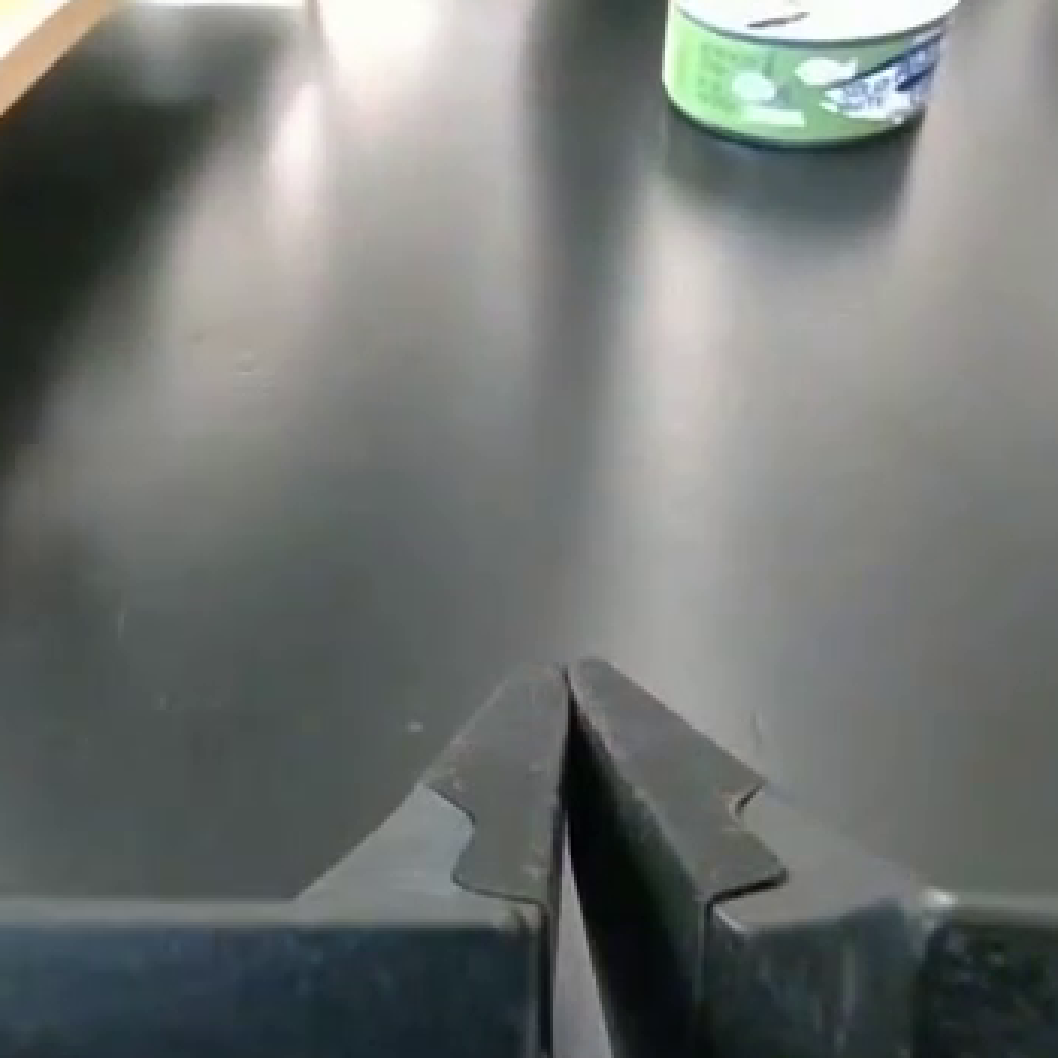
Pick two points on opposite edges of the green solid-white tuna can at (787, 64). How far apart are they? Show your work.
Physical size ≈ 7.7 cm
Opposite edges: (666, 64), (935, 64)
Size in pixels = 935 - 666 = 269 px
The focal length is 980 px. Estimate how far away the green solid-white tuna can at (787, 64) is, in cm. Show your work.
Distance = focal length × physical size / size in pixels = 980 × 7.7 / 269 = 28.1 cm
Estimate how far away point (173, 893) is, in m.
0.153
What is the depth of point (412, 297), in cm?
25.1
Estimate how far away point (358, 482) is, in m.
0.209
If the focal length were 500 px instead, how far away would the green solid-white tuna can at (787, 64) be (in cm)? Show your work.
Distance = focal length × physical size / size in pixels = 500 × 7.7 / 269 = 14.3 cm
